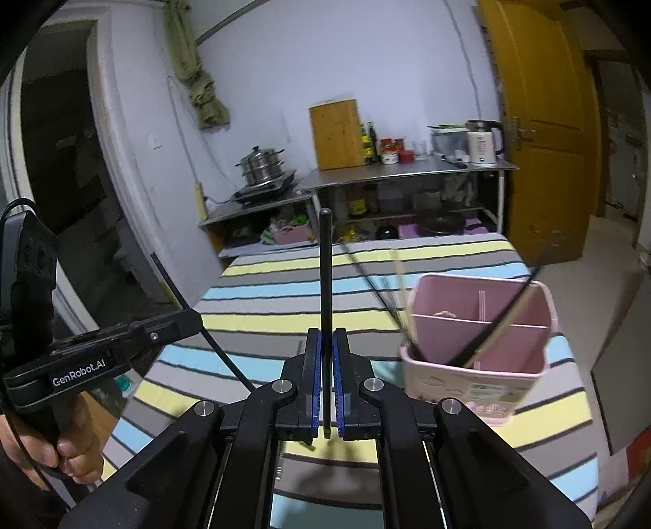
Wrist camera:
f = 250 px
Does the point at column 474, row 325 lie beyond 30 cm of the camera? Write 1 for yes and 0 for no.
0
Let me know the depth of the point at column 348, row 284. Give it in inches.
About 19.7 in.
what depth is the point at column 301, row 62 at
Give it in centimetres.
About 117.2 cm.
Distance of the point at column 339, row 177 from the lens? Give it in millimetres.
About 1273 mm.
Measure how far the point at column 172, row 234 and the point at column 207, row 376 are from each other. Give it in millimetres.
About 1131 mm.
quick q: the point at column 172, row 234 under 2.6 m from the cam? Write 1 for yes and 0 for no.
1
